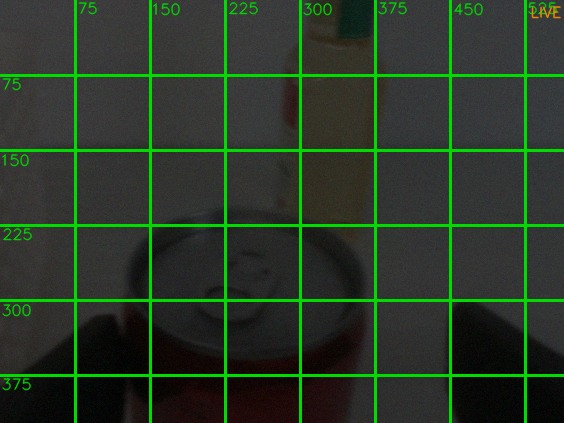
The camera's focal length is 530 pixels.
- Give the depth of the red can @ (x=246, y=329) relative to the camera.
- 106mm
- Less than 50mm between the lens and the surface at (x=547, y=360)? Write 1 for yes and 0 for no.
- 0
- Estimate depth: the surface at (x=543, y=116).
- 570mm
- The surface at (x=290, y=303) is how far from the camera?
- 115mm
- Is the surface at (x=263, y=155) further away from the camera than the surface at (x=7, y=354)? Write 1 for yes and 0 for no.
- 1
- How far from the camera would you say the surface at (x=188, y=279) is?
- 117mm
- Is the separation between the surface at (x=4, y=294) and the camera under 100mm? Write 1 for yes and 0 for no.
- 0
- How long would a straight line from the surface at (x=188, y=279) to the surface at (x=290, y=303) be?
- 23mm
